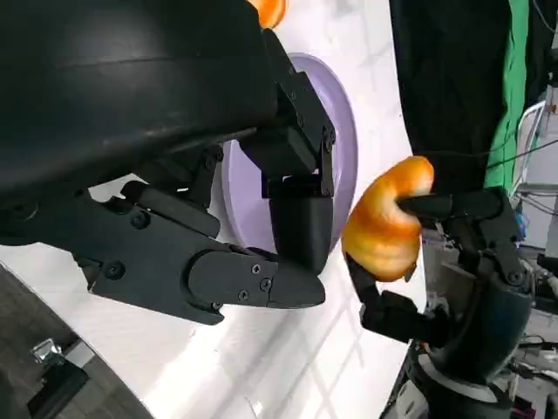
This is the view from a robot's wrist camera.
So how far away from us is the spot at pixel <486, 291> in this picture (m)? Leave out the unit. 0.197
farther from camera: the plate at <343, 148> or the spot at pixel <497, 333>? plate at <343, 148>
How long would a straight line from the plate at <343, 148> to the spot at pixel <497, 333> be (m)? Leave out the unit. 0.242
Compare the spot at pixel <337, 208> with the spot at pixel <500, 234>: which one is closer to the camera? spot at pixel <500, 234>
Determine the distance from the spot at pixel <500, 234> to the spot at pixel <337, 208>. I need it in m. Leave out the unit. 0.197
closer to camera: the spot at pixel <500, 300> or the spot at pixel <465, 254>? spot at pixel <500, 300>
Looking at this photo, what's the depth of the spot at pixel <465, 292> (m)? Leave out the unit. 0.213
